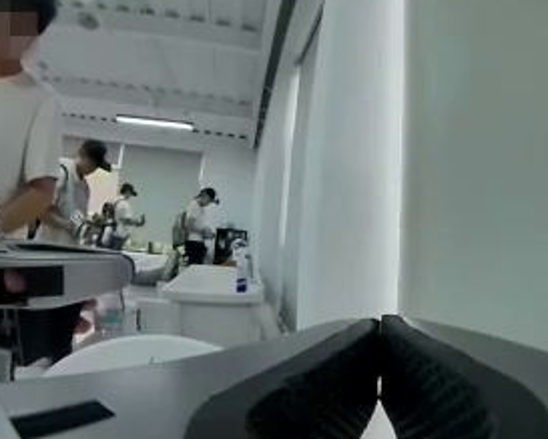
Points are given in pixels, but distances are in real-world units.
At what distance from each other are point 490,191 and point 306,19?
203.3 centimetres

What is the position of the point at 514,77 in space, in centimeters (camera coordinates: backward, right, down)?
(-29.9, 32.5, -19.4)

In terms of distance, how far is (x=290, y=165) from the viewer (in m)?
2.302

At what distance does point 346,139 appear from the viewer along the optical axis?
2.214ft

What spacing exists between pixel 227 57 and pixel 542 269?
134.89 inches

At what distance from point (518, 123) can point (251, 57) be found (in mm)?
3148

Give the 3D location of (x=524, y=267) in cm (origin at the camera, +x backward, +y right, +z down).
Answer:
(-30.0, 30.7, 7.6)

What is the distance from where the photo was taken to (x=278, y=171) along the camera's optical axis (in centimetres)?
255.4

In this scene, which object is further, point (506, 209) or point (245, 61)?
point (245, 61)

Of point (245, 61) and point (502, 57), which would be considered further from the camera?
point (245, 61)

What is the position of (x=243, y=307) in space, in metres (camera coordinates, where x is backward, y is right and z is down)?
(-1.707, -0.171, 0.474)

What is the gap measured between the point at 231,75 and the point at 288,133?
157.3cm

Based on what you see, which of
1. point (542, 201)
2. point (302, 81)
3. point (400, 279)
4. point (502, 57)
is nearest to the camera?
point (542, 201)

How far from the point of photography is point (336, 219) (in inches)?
26.60

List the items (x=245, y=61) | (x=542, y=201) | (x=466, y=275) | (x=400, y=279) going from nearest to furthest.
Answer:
(x=542, y=201) → (x=466, y=275) → (x=400, y=279) → (x=245, y=61)

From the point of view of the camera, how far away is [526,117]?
286mm

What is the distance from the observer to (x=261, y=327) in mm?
1696

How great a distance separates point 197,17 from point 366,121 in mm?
2618

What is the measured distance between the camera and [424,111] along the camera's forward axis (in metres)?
0.541

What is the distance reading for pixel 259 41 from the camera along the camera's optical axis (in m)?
2.618

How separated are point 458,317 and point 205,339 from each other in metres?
1.504

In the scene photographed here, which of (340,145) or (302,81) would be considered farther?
(302,81)

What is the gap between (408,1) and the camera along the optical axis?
2.031ft
